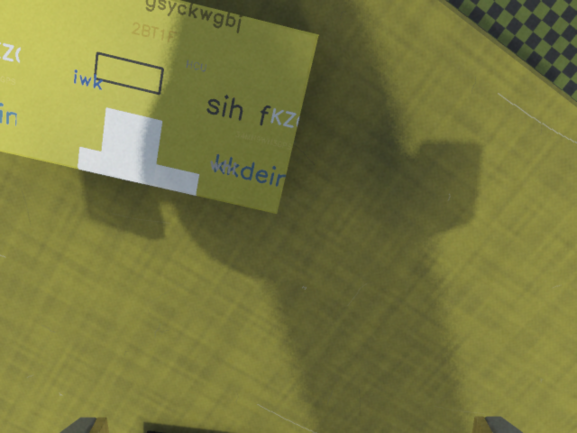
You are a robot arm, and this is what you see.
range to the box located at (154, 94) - 14.2 centimeters
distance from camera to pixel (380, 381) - 20.3 centimeters
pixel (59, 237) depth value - 18.5 centimeters
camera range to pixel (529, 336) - 19.5 centimeters
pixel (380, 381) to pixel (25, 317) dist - 16.2 centimeters
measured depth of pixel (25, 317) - 19.6 centimeters
